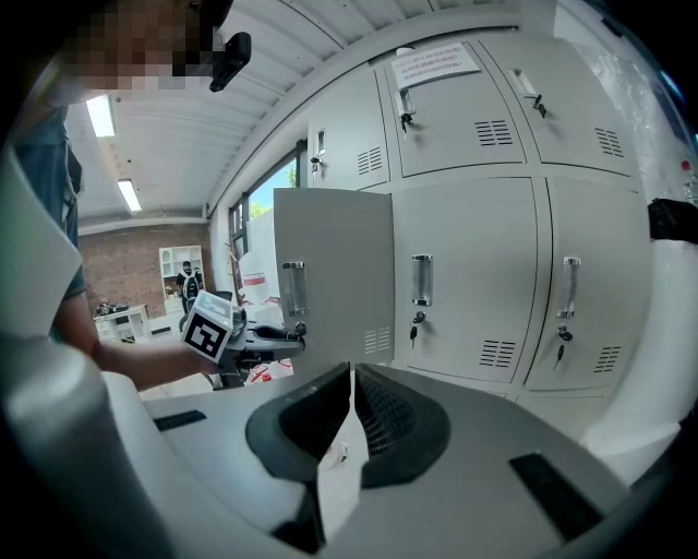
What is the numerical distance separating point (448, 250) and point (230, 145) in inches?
118.25

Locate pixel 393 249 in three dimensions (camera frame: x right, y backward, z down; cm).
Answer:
(10.0, -38.2, -7.1)

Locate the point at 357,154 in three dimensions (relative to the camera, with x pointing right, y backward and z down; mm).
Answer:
(17, -394, -346)

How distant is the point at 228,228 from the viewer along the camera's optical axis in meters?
3.248

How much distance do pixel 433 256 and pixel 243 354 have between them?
392mm

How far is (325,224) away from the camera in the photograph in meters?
0.316

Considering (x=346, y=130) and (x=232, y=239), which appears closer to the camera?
(x=346, y=130)

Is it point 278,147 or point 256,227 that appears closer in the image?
point 278,147

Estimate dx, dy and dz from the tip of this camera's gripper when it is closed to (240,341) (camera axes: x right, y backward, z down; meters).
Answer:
(-0.162, -0.110, 0.041)

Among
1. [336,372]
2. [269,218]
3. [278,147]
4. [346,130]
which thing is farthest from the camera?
[269,218]

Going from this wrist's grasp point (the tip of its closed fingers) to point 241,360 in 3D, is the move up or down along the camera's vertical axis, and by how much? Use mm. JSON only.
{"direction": "down", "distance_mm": 77}

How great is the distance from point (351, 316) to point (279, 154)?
2.367 m

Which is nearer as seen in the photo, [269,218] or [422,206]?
[422,206]

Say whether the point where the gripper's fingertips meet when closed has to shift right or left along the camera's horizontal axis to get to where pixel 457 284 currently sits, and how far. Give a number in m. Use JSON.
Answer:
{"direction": "right", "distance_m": 0.222}

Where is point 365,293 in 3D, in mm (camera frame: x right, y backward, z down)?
(33, -366, 31)

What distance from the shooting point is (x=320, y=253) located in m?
0.318

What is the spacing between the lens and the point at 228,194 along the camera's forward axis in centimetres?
255.1

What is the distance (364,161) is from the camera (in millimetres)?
385

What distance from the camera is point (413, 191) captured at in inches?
12.91

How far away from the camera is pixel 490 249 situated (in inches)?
10.07

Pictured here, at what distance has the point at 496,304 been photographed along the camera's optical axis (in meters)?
0.258

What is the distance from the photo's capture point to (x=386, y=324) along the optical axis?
39.6cm

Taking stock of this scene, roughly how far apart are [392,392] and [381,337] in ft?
1.142

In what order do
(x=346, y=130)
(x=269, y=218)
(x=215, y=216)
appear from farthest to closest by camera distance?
(x=215, y=216), (x=269, y=218), (x=346, y=130)

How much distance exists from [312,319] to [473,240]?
353mm

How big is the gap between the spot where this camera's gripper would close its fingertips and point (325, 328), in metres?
0.237

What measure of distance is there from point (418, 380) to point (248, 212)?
3.571 metres
